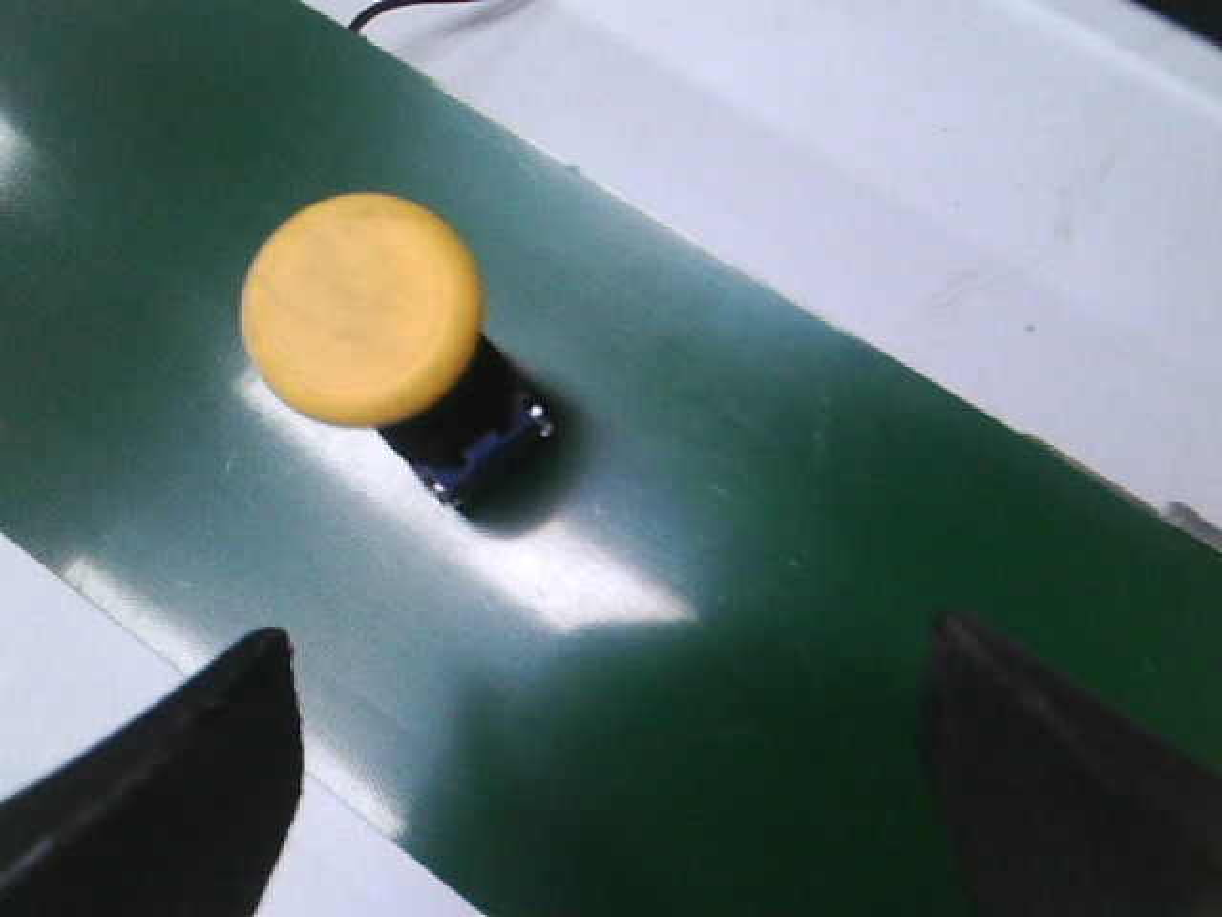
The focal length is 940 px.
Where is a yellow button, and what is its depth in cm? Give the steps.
Location: (363, 297)
Endpoints: (243, 309), (482, 309)
Size in pixels = 482 - 243 = 239 px
Real size ≈ 3.4 cm
Distance from the camera = focal length · real size / size in pixels = 940 · 3.4 / 239 = 13.4 cm
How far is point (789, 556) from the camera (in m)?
0.206
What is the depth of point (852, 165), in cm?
30.2
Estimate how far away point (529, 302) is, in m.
0.221
